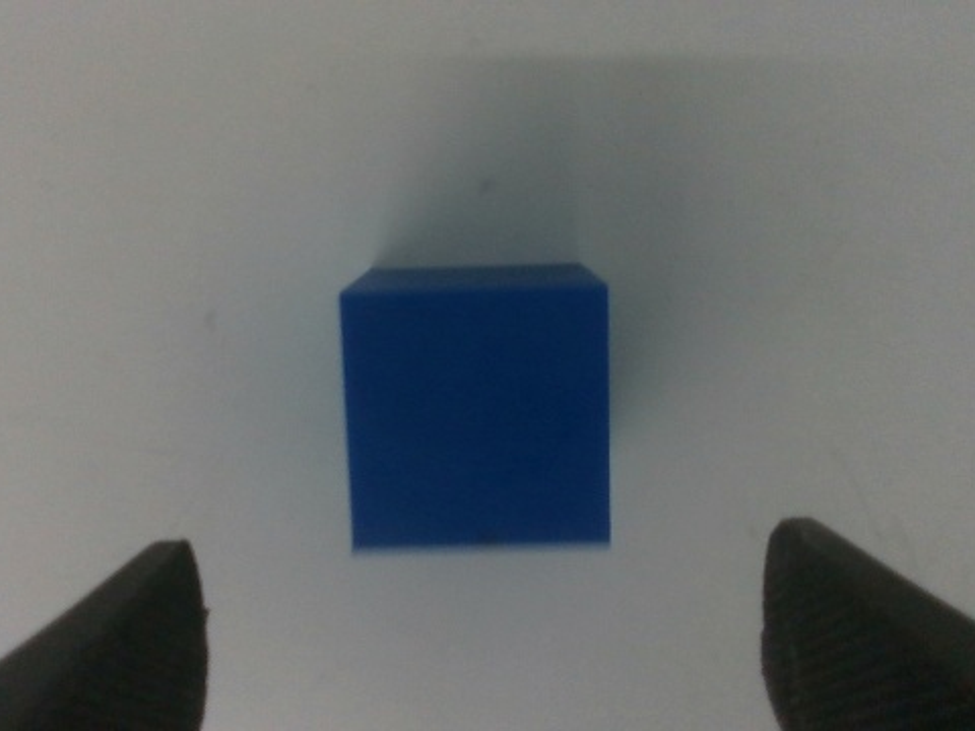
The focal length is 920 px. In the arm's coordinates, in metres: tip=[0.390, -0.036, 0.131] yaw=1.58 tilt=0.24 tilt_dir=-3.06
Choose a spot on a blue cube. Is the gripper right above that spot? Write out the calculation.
Blue cube: at (478, 407)
Where the gripper would land: (496, 482)
Gap right in the picture ~ -0.003 m
Gap up in the picture ~ 0.015 m
Picture right, in the arm's axes = (cos(yaw), sin(yaw)) = (cos(1.58), sin(1.58)) = (-0.009, 1.000)
Picture up, in the arm's axes = (-sin(yaw), cos(yaw)) = (-1.000, -0.009)
Move = gap right * picture right + gap up * picture up = -0.003 * (-0.009, 1.000) + 0.015 * (-1.000, -0.009) = (-0.015, -0.003) m
Goal = tip + move = (0.390, -0.036) + (-0.015, -0.003) = (0.375, -0.039) m
Length of the move = sqrt((-0.015)**2 + (-0.003)**2) = 0.015 m
Lined up (within 0.02 m)? 0.015 < 0.02, so yes
